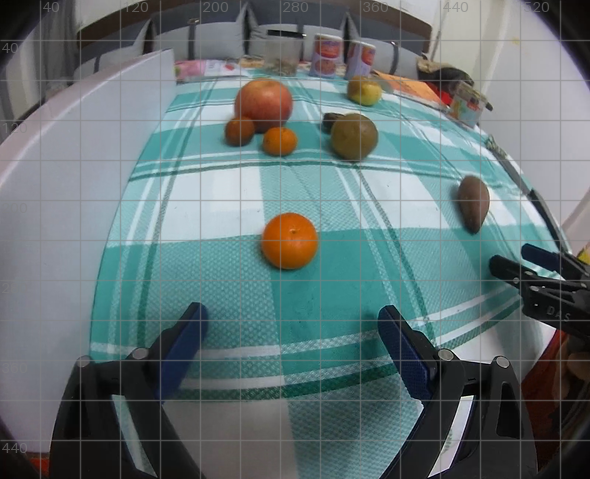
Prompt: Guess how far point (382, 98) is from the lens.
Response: about 0.391 meters

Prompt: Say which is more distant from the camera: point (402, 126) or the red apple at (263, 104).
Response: point (402, 126)

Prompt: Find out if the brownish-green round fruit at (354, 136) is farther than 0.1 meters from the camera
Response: yes

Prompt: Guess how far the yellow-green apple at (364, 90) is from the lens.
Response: about 0.307 meters

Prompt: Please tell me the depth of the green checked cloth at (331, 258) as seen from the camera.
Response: about 0.142 meters

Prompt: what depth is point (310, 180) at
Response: about 0.186 meters

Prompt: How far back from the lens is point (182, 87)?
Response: about 0.349 meters

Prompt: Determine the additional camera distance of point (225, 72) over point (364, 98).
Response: about 0.049 meters

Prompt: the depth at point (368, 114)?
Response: about 0.310 meters

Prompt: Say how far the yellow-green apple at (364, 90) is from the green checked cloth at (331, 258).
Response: about 0.331 meters

